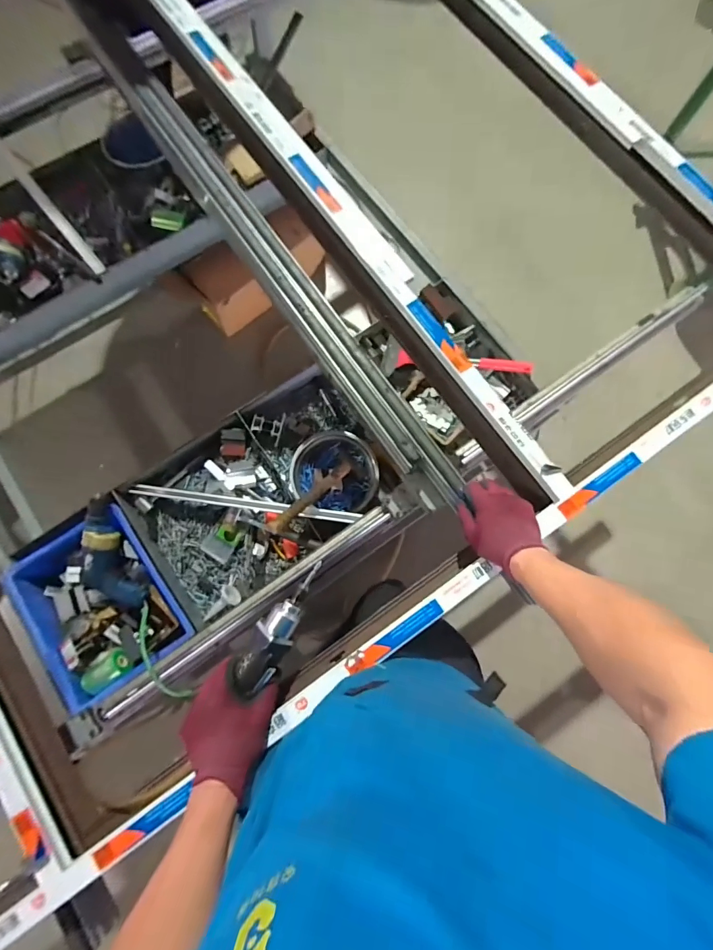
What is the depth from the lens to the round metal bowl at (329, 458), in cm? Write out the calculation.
Opposite edges: (289, 471), (379, 471)
True size across the view ≈ 21.4 cm
Size in the image = 379 − 289 = 90 px
Focal length ≈ 430 px
Depth = focal length × true size / size in the image = 430 × 21.4 / 90 = 102.2 cm
